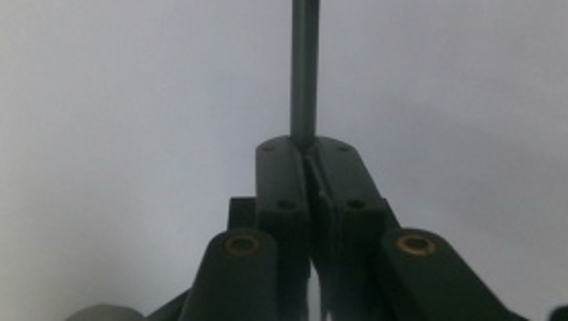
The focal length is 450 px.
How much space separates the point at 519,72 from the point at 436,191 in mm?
58

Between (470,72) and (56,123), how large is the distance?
182 mm

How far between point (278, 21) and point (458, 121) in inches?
3.46

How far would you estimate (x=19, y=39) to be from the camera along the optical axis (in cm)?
21.7

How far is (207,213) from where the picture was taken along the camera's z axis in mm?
177

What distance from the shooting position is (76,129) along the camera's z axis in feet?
0.65

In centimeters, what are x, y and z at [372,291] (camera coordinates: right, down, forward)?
(1.4, 2.1, 7.3)

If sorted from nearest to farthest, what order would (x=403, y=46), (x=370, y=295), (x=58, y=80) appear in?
(x=370, y=295), (x=403, y=46), (x=58, y=80)

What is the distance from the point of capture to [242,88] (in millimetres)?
191

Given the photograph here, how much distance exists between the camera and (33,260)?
182 mm

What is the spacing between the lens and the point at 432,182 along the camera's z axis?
0.17m

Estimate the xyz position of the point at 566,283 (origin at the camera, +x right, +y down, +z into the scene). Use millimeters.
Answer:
(94, 41, 152)

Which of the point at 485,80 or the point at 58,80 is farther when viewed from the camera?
the point at 58,80

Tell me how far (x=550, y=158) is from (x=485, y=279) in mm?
50

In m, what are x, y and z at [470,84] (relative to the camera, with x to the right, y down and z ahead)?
(0.073, -0.030, 0.177)

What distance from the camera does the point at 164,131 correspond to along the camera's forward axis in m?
0.19

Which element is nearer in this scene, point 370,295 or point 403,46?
point 370,295

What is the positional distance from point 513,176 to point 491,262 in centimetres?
3.2

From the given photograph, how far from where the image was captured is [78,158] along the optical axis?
0.19 metres

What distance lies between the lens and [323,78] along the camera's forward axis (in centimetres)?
18.7

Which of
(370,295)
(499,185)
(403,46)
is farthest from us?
(403,46)
